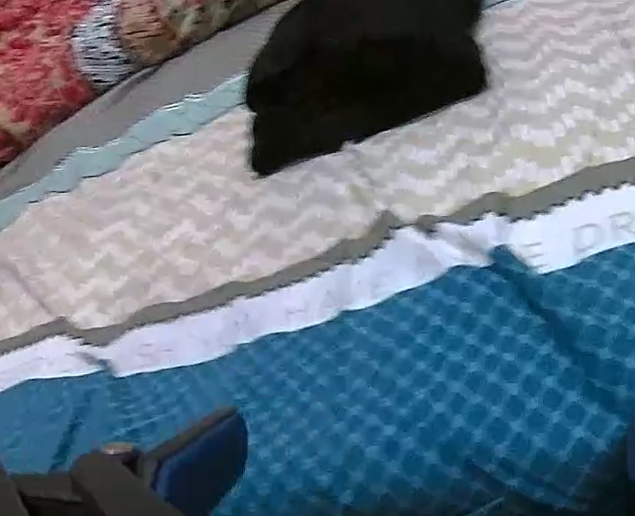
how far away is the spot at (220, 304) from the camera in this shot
Around 0.402 m

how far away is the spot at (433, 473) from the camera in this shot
Around 0.245 m

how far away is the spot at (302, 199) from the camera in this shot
Around 0.449 m

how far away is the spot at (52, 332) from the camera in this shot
Around 0.473 m

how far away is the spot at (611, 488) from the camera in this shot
Around 0.220 m

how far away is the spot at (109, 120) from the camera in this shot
Around 0.811 m

